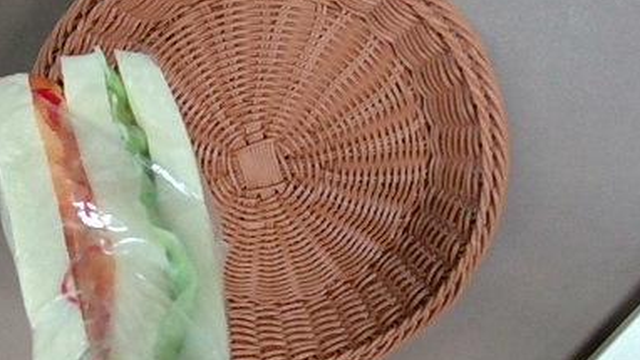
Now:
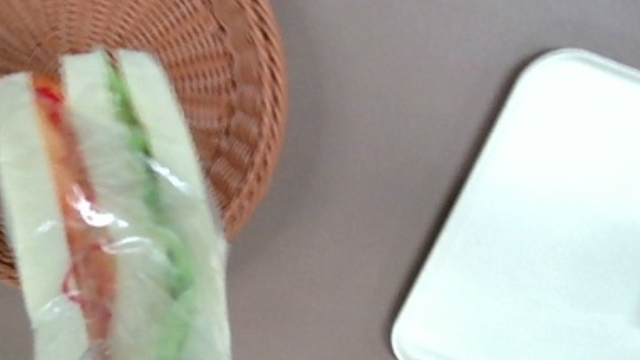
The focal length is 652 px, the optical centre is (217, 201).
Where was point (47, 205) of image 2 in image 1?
moved
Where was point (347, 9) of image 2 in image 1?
[560, 123]
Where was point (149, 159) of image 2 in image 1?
moved
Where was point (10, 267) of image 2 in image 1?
hidden
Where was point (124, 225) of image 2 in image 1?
moved
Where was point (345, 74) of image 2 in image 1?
[540, 187]
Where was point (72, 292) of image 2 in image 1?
moved
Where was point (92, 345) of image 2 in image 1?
moved
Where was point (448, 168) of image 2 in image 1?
[618, 290]
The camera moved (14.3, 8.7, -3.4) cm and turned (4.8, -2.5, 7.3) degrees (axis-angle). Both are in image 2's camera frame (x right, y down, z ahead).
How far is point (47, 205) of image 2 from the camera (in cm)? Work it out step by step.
Same point in image 1: it moved, so can't triangulate
Depth by eye ~ 12.0 cm
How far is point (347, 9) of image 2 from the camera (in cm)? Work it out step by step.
Same point in image 1: (560, 123)
Lens distortion: small
Without the rotation = (560, 123) rotated by (-4.8, 2.5, -7.3) degrees = (584, 131)
Shift in x = 584 - 347 = 237 px
Pixels from centre = 584 - 217 = 367 px
Depth = (focal length * move right - pixels from centre * move ahead) / shift = (652 * 14.3 - 367 * (-3.4)) / 237 = (9323.6 - (-1247.8)) / 237 = 10571.4 / 237 = 44.6 cm
